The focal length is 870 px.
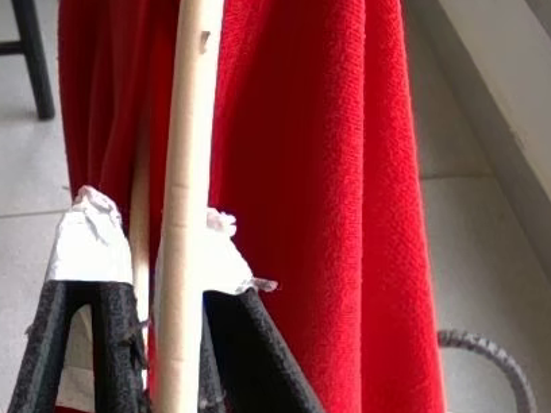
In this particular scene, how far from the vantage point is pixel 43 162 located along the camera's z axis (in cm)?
126.6

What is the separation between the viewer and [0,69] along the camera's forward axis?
1.398 meters

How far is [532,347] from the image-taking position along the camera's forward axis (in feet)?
3.722

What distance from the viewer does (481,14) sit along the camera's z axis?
1334mm

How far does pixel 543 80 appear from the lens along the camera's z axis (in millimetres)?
1185

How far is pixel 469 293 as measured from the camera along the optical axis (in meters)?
1.184

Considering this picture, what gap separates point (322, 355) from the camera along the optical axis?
0.179 meters

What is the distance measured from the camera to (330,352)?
0.589ft

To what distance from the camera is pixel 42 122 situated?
1.322m
